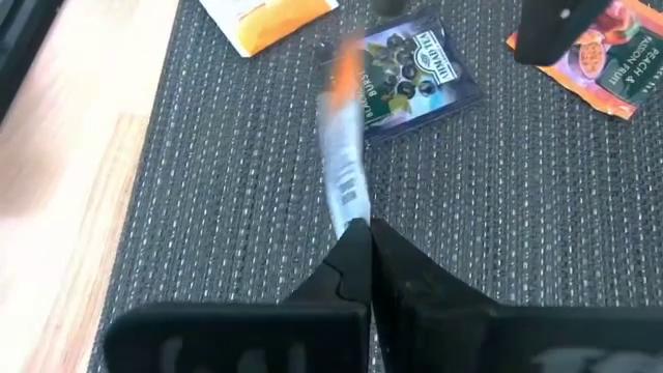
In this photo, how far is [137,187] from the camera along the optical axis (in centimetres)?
17.4

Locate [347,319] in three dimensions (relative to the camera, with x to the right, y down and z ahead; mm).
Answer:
(2, 14, 35)

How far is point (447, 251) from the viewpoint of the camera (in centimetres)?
17.1

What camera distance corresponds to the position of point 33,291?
16.1 centimetres

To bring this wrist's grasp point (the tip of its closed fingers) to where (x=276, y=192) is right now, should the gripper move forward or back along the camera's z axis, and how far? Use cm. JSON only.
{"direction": "forward", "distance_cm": 6.6}

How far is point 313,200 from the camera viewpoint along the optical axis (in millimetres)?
175

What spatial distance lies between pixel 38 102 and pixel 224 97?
4.04 inches

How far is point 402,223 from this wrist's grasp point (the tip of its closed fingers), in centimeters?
7.0

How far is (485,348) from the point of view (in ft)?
0.131

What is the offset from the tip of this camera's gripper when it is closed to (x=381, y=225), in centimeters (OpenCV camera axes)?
(0.5, -0.7, -0.6)

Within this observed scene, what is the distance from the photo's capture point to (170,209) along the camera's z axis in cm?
17.2

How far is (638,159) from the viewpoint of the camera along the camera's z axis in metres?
0.183

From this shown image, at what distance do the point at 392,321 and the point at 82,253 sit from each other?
0.538 ft

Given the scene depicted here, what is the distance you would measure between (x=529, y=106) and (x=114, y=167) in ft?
0.752

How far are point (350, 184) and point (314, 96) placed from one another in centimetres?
7.8

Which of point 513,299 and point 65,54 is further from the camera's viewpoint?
point 65,54

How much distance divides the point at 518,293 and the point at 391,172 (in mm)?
88

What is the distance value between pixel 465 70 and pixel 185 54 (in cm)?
16.0

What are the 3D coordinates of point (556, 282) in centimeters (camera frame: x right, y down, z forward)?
(11.5, 4.9, 16.9)

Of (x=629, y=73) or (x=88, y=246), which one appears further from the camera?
(x=629, y=73)

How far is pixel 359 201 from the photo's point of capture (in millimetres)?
124

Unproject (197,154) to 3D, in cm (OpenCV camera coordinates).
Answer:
(-7.0, -1.7, 17.7)

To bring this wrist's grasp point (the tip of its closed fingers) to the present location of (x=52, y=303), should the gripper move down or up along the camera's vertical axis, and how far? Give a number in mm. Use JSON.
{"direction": "down", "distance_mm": 37}

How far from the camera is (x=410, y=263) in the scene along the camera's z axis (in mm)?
76
